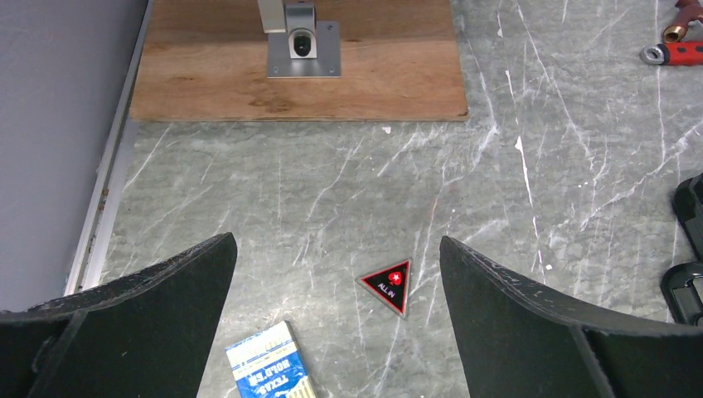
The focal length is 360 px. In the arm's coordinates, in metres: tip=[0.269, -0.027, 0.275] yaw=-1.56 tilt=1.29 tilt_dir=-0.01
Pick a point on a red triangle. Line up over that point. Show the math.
Red triangle: pixel (386, 282)
Going straight down, the gripper lands at: (329, 311)
Gap right in the picture ≈ 0.062 m
Gap up in the picture ≈ 0.032 m
Picture right, in the arm's axes = (cos(yaw), sin(yaw)) = (cos(-1.56), sin(-1.56)) = (0.011, -1.000)
Picture up, in the arm's axes = (-sin(yaw), cos(yaw)) = (1.000, 0.011)
Move = gap right × picture right + gap up × picture up = 0.062 × (0.011, -1.000) + 0.032 × (1.000, 0.011) = (0.033, -0.062) m
Target = tip + move = (0.269, -0.027) + (0.033, -0.062) = (0.302, -0.089) m
Length of the move = √(0.033² + (-0.062)²) = 0.070 m
Lined up before the move (within 0.02 m)? 0.070 ≥ 0.02, so no
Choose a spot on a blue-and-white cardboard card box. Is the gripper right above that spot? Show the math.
Blue-and-white cardboard card box: pixel (269, 372)
Going straight down, the gripper lands at: (329, 311)
Gap right in the picture ≈ -0.057 m
Gap up in the picture ≈ -0.060 m
Picture right, in the arm's axes = (cos(yaw), sin(yaw)) = (cos(-1.56), sin(-1.56)) = (0.011, -1.000)
Picture up, in the arm's axes = (-sin(yaw), cos(yaw)) = (1.000, 0.011)
Move = gap right × picture right + gap up × picture up = -0.057 × (0.011, -1.000) + (-0.060) × (1.000, 0.011) = (-0.061, 0.056) m
Target = tip + move = (0.269, -0.027) + (-0.061, 0.056) = (0.208, 0.029) m
Length of the move = √((-0.061)² + 0.056²) = 0.083 m
Lined up (within 0.02 m)? 0.083 ≥ 0.02, so no
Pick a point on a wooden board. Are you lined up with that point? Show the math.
Wooden board: pixel (203, 82)
Going straight down, the gripper lands at: (329, 311)
Gap right in the picture ≈ -0.176 m
Gap up in the picture ≈ 0.287 m
Picture right, in the arm's axes = (cos(yaw), sin(yaw)) = (cos(-1.56), sin(-1.56)) = (0.011, -1.000)
Picture up, in the arm's axes = (-sin(yaw), cos(yaw)) = (1.000, 0.011)
Move = gap right × picture right + gap up × picture up = -0.176 × (0.011, -1.000) + 0.287 × (1.000, 0.011) = (0.285, 0.179) m
Target = tip + move = (0.269, -0.027) + (0.285, 0.179) = (0.554, 0.152) m
Length of the move = √(0.285² + 0.179²) = 0.337 m
Lined up (within 0.02 m)? 0.337 ≥ 0.02, so no
